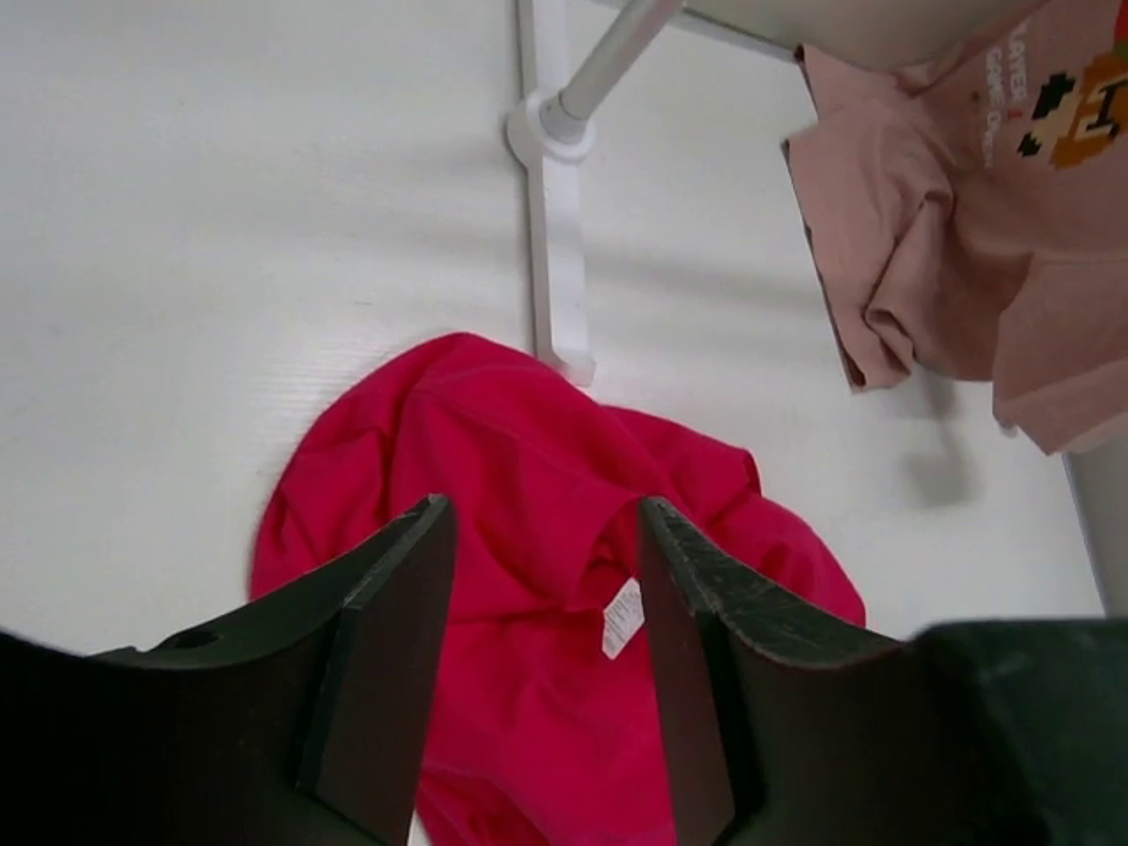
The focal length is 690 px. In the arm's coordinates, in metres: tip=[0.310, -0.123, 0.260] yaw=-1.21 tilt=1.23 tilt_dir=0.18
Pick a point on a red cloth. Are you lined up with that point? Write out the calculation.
Red cloth: pixel (547, 741)
Spot straight below the gripper: (349, 587)
Offset right in the picture ≈ 0.087 m
Offset up in the picture ≈ -0.073 m
Picture right, in the arm's axes = (cos(yaw), sin(yaw)) = (cos(-1.21), sin(-1.21)) = (0.353, -0.936)
Picture up, in the arm's axes = (-sin(yaw), cos(yaw)) = (0.936, 0.353)
Move = offset right × picture right + offset up × picture up = 0.087 × (0.353, -0.936) + (-0.073) × (0.936, 0.353) = (-0.038, -0.107) m
Goal = tip + move = (0.310, -0.123) + (-0.038, -0.107) = (0.272, -0.230) m
Distance to move = √((-0.038)² + (-0.107)²) = 0.114 m
Lined up (within 0.02 m)? 0.114 ≥ 0.02, so no
